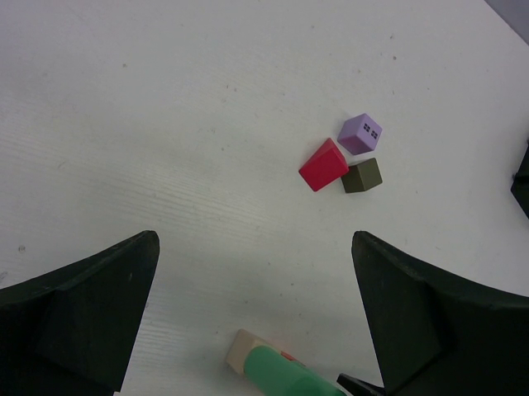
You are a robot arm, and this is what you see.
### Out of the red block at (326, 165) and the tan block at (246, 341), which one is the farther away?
the red block

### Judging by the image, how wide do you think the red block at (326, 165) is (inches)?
1.7 inches

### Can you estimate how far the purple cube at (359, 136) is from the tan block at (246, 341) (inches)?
8.7 inches

